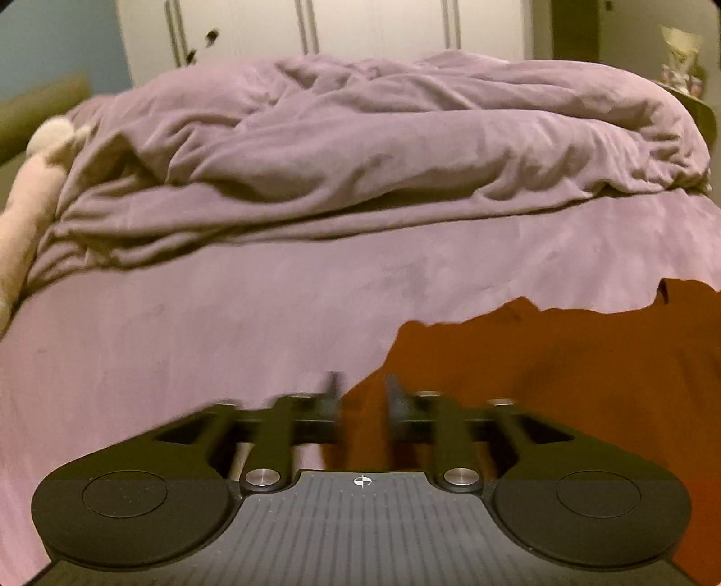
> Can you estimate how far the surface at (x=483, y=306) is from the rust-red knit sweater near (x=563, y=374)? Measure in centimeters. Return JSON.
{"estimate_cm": 9.5}
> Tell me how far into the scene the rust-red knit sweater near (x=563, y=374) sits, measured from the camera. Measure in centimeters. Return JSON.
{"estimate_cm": 19.1}
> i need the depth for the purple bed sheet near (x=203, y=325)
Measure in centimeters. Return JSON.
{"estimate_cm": 29.9}
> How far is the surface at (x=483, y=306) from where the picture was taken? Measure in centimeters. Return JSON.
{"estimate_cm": 27.0}
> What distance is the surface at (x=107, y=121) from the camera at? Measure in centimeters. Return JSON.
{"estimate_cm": 49.8}
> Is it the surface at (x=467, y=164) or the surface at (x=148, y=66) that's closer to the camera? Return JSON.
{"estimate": "surface at (x=467, y=164)"}
